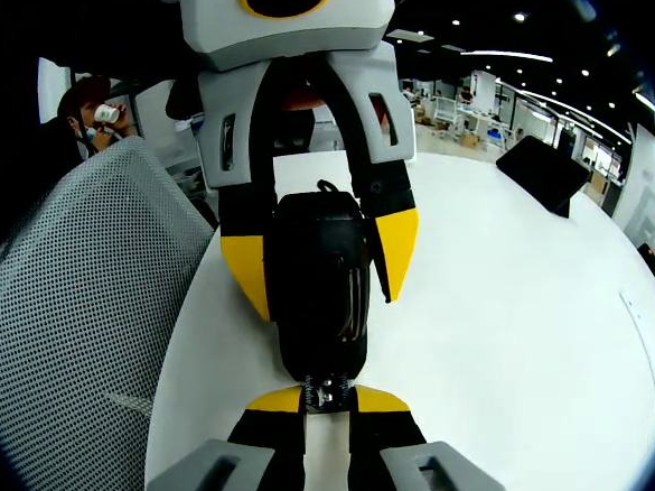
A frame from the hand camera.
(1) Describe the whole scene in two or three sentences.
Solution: Two grippers with yellow-tipped fingers hold a black object above a white table. A grey mesh chair back is on the left, and a person holding a cup to their face is behind it. The background is an open office with a dark ceiling and bright lights.
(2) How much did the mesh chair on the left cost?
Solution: The photo can't tell me what the chair cost.
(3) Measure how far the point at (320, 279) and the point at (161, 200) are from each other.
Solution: 8.5 inches
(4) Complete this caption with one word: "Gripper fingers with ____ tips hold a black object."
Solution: Yellow
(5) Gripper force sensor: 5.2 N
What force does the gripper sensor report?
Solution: The gripper sensor reports 5.2 N.
